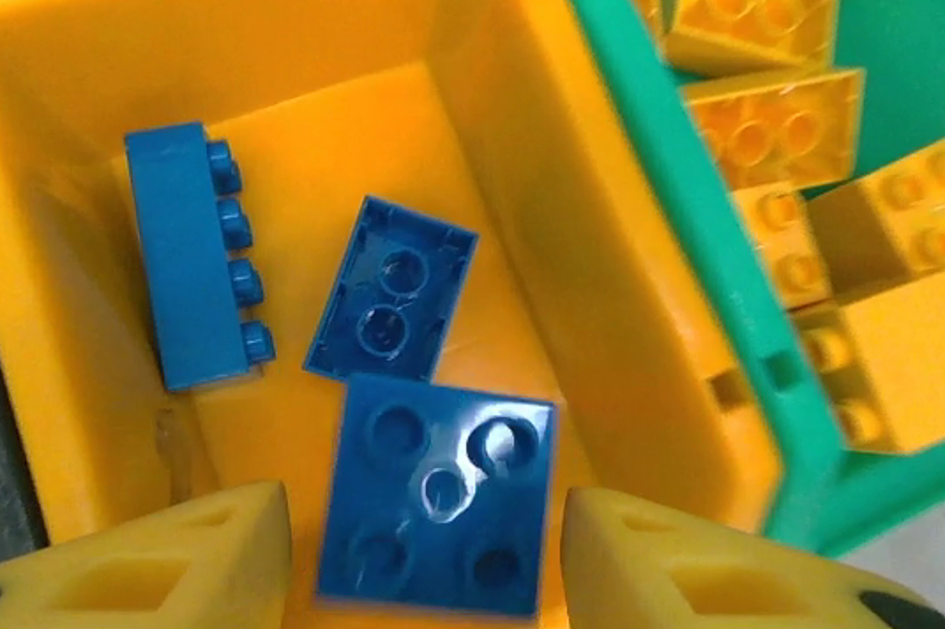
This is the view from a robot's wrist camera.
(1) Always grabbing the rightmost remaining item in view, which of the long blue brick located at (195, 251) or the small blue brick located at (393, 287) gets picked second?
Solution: the long blue brick
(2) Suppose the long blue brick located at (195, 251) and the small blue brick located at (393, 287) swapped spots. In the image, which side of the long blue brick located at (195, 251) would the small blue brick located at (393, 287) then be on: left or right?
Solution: left
